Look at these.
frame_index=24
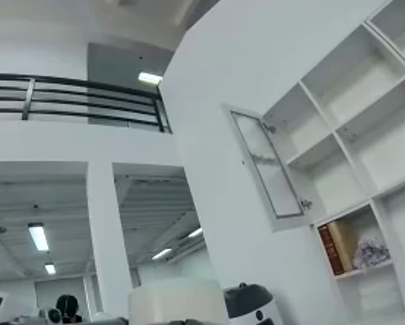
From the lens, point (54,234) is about 315 cm away.
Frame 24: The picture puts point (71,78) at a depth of 267 cm.
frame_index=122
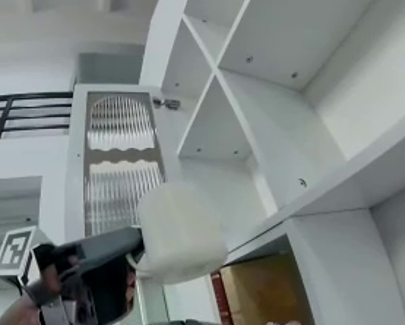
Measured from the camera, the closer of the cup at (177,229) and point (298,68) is the cup at (177,229).
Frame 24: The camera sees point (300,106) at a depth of 123 cm.
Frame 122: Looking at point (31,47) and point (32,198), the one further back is point (31,47).
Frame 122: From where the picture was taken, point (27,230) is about 22 cm away.
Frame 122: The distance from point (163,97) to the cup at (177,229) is 66 cm.
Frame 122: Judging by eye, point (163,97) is 79 cm from the camera.
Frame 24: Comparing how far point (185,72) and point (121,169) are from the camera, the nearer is point (121,169).
